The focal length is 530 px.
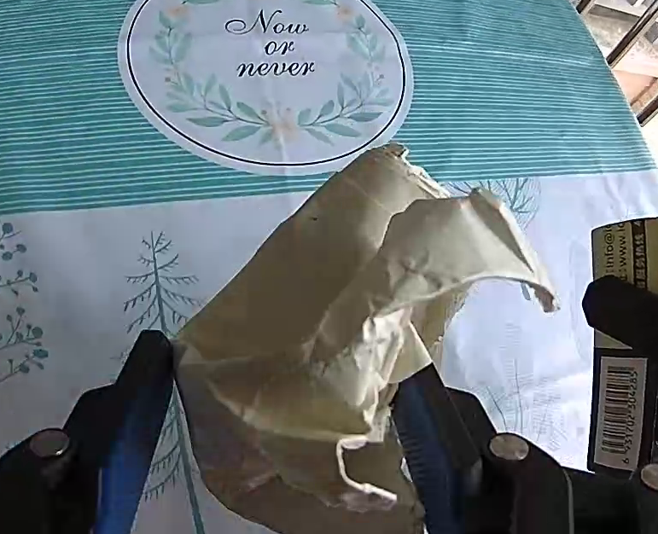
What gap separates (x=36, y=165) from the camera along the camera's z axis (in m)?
0.258

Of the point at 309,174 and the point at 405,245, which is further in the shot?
the point at 309,174

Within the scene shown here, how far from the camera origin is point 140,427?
0.088 metres

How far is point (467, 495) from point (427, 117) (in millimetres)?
306

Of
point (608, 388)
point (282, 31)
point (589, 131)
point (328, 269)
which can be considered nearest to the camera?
point (328, 269)

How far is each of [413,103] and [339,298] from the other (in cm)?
27.4

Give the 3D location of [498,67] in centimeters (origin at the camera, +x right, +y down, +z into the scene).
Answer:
(14.1, -15.6, 38.7)

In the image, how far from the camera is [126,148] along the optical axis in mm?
278

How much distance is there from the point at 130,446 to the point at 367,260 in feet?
0.190

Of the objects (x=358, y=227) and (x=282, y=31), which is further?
(x=282, y=31)

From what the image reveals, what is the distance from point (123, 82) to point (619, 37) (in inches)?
71.96

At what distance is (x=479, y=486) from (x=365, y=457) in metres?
0.038

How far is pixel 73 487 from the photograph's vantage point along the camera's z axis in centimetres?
6.9

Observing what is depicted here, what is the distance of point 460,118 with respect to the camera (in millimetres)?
353

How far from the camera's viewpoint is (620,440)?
0.159 meters

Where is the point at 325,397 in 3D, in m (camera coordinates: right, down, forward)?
(0.000, 0.025, 0.098)

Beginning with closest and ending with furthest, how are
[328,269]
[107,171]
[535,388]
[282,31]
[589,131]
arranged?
[328,269], [107,171], [535,388], [282,31], [589,131]

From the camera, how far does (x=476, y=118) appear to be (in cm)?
35.8

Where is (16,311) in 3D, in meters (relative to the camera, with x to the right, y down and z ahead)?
(-0.155, 0.026, 0.230)

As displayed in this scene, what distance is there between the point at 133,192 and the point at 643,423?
0.263 meters

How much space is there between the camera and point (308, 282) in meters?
0.109

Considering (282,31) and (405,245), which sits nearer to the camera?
(405,245)

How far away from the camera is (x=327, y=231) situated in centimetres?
11.2
